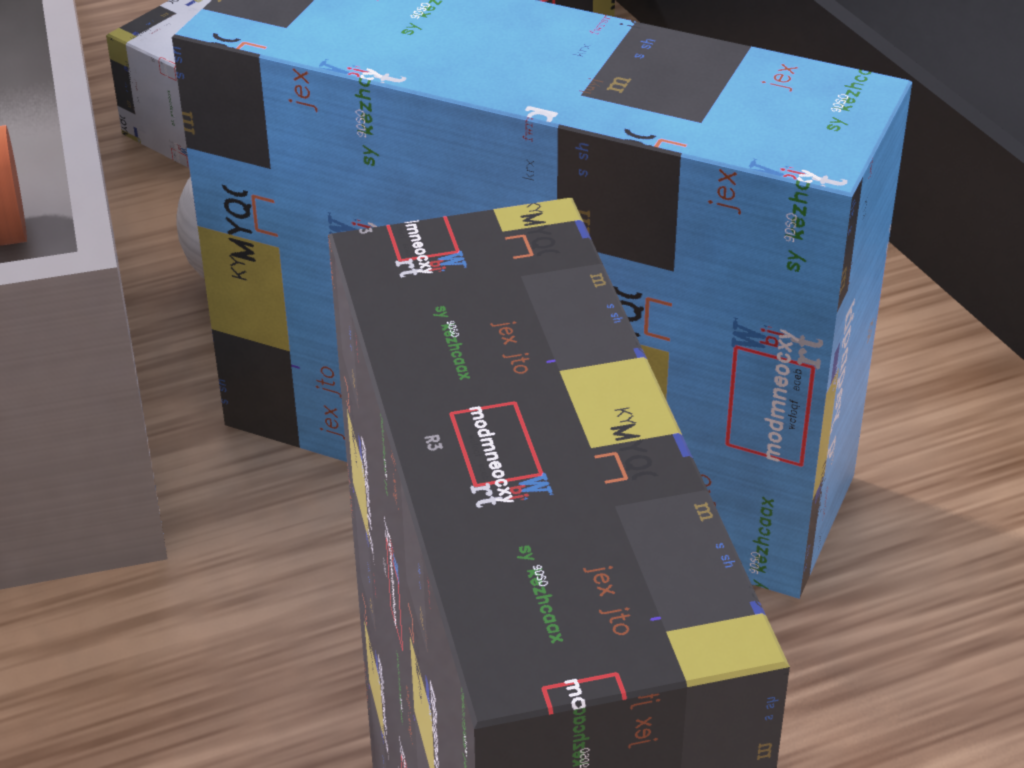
Operator: Going by depth from the camera, is the spot at 270,492 the nearer one relative to the box located at 658,173? Return a boolean.
Robot: False
Operator: Going by depth from the camera, is the spot at 846,392 the nearer one relative to the spot at 956,50? Return a boolean.
Robot: True
Operator: Going by depth from the camera, is the spot at 615,162 the nearer one relative to the spot at 130,251? Return a boolean.
Robot: True
Operator: What is the distance between the camera and the spot at 750,571?
Robot: 24.7 in, roughly.
Operator: What's the depth to the spot at 19,562?
Robot: Its depth is about 24.7 in.
Operator: What's the straight distance from the box located at 658,173 over to the spot at 130,251?
Robot: They're about 11.5 in apart.
Operator: Give an estimate of the distance between the spot at 270,492 and the spot at 846,392.
Robot: ~7.8 in
